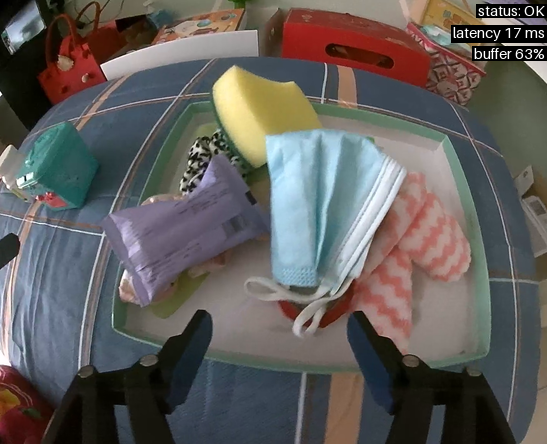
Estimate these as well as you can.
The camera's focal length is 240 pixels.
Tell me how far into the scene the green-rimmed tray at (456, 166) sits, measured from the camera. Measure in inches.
~8.0 inches
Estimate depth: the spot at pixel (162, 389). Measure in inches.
~2.2 inches
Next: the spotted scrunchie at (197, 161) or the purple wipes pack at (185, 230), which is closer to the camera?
the purple wipes pack
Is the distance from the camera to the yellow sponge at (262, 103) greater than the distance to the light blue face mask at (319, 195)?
yes
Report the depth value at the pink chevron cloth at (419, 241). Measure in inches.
~5.9 inches
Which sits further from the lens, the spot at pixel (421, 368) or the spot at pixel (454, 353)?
the spot at pixel (454, 353)
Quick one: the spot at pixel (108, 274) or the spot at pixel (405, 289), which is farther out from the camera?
the spot at pixel (108, 274)
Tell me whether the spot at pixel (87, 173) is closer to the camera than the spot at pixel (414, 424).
no
